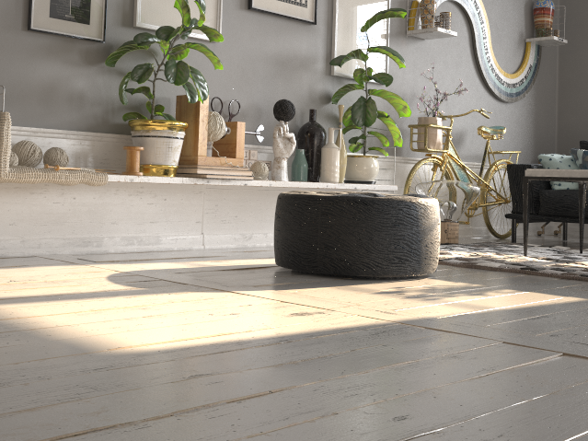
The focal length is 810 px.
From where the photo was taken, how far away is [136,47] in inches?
156

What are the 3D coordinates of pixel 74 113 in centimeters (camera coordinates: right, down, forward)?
(-108, -52, 392)

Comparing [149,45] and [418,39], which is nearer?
[149,45]

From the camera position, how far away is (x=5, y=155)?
11.0 ft

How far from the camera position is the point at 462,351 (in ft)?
6.48

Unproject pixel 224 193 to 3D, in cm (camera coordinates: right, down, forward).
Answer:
(-40, -15, 466)

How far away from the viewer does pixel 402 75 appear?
583 cm

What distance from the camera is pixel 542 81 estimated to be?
24.1 feet

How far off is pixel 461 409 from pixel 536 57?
20.5ft

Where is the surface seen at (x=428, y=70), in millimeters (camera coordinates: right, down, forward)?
(957, -1068, 5762)

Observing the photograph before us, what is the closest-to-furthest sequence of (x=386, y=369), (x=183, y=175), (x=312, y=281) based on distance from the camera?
(x=386, y=369) → (x=312, y=281) → (x=183, y=175)

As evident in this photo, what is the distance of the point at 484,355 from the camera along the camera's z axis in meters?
1.94

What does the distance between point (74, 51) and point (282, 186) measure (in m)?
1.37

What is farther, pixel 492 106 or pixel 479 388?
pixel 492 106

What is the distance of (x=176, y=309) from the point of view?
2.40 meters

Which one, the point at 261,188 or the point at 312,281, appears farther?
the point at 261,188

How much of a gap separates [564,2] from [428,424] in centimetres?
692

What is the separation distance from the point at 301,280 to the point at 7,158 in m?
1.32

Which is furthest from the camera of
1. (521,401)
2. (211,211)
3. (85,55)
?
(211,211)

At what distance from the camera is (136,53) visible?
4156mm

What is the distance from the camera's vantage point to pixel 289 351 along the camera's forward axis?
1.89 meters

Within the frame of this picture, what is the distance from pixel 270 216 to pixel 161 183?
0.85 m

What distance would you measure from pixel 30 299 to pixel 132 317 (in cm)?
42
